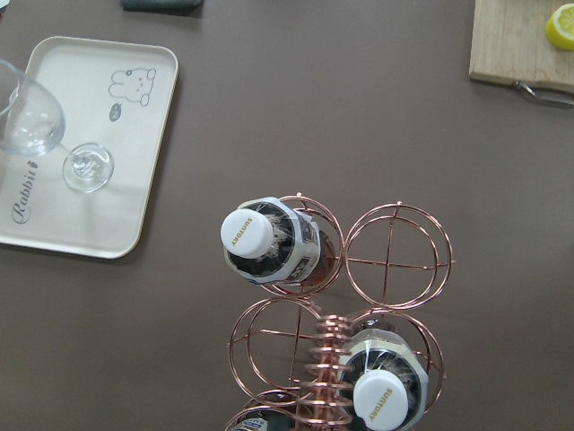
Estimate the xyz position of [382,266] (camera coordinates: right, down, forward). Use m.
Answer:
(0.121, 0.061, 0.530)

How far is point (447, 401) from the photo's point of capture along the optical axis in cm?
48.8

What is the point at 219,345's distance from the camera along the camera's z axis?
51.1 centimetres

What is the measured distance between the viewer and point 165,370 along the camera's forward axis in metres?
0.51

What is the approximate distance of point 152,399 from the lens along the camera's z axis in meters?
0.50

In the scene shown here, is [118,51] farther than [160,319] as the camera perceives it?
Yes

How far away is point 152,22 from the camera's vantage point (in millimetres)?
626

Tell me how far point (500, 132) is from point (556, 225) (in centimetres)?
14.2

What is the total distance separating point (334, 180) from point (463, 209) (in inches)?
6.73

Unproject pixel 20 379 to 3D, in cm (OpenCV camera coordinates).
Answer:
(-32.6, 19.7, 50.6)

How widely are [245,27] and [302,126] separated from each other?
0.596ft

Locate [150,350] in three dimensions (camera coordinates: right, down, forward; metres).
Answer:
(-0.168, 0.163, 0.511)

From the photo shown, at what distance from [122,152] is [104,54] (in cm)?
16.1

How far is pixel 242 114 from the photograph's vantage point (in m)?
0.59

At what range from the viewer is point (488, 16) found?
0.60m

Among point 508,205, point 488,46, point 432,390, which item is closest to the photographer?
point 432,390

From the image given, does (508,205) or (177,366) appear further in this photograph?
(508,205)

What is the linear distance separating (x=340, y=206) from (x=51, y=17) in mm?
526

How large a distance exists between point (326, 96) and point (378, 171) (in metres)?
0.13

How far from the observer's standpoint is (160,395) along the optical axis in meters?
0.50

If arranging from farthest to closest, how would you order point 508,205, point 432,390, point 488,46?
point 488,46, point 508,205, point 432,390

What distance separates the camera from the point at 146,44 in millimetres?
618

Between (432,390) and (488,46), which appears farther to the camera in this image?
(488,46)
